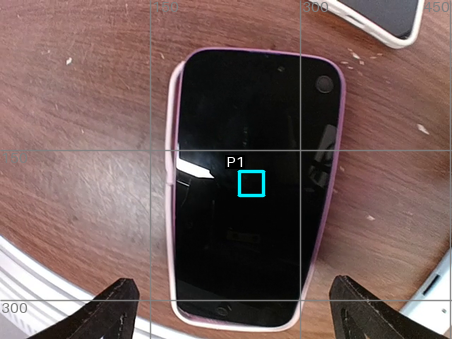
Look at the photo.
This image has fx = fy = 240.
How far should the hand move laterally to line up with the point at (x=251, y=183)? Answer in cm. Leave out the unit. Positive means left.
-0.8
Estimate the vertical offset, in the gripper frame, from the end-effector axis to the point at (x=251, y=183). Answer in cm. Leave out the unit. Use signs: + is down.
-3.9
